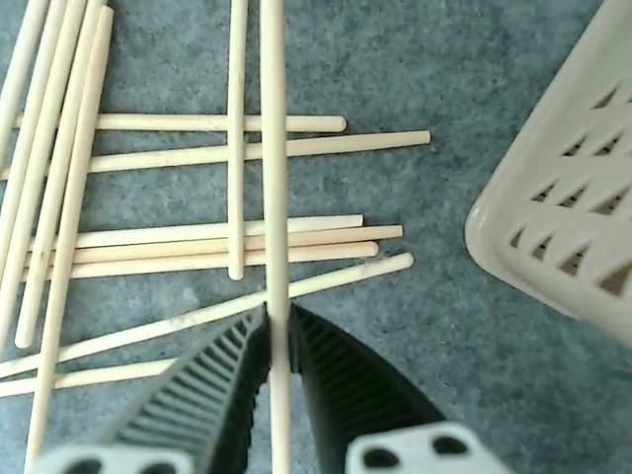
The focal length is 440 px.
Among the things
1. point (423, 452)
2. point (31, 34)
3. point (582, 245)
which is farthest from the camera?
point (31, 34)

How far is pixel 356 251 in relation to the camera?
169 millimetres

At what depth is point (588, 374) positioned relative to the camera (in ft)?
0.587

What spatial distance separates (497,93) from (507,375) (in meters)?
0.109

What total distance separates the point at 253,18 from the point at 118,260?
10.2 cm

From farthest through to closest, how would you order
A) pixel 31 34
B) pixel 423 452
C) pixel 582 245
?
1. pixel 31 34
2. pixel 582 245
3. pixel 423 452

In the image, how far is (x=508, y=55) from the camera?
0.160 m

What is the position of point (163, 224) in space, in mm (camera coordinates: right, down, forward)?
(-58, -5, 171)

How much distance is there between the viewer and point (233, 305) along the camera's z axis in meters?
0.174

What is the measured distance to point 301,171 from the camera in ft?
0.548

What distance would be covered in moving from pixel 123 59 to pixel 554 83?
15.4cm

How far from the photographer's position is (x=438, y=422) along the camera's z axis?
80 millimetres

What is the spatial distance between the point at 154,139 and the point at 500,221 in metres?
0.128

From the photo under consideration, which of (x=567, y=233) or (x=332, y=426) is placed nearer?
(x=332, y=426)

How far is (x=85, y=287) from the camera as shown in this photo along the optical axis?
0.175 metres

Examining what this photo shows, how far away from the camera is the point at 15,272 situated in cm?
16.6

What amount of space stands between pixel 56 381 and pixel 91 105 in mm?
110

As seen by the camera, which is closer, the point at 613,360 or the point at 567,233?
the point at 567,233

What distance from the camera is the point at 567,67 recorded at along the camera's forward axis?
158 millimetres

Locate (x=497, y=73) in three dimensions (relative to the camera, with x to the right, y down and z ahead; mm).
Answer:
(65, -59, 161)

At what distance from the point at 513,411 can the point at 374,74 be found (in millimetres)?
144

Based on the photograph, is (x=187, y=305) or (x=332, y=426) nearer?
(x=332, y=426)

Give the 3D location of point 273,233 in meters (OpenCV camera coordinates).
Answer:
(-0.012, -0.001, 0.122)
